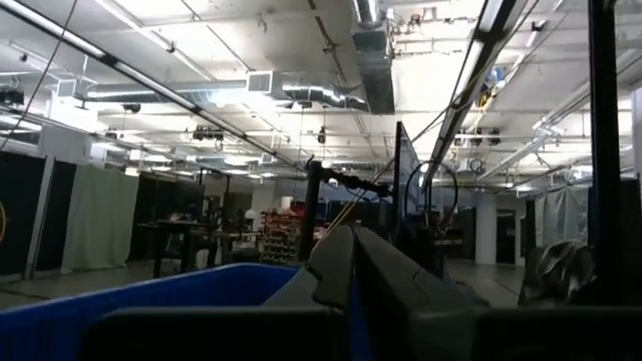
Query: Say the depth of point (167,280). [metres]
Result: 0.450
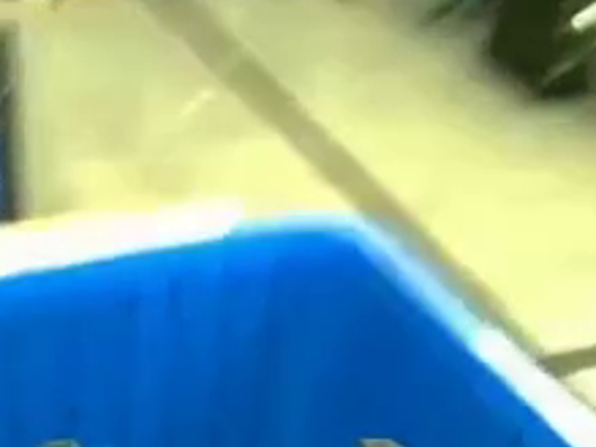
Query: Say the depth of point (303,12). [metres]
Result: 4.130
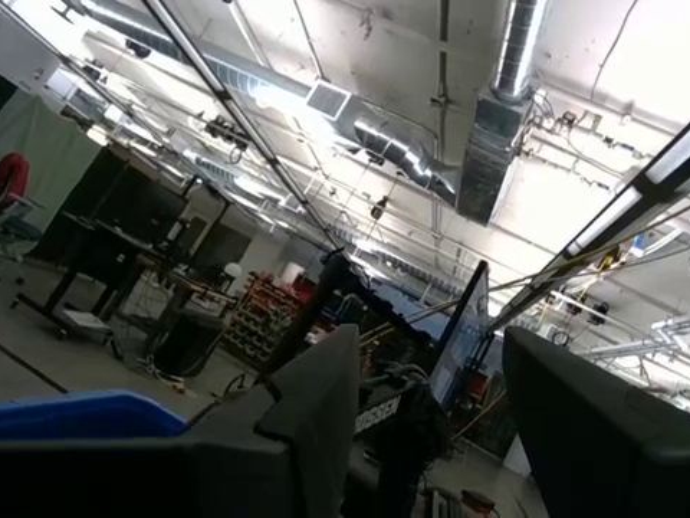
Query: Say the depth of point (401,79). [metres]
Result: 3.108
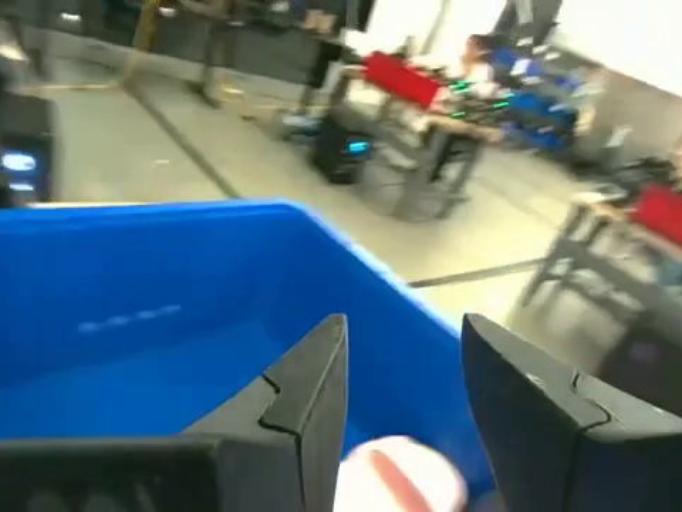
Query: Say the depth of point (213,309). [metres]
Result: 0.641
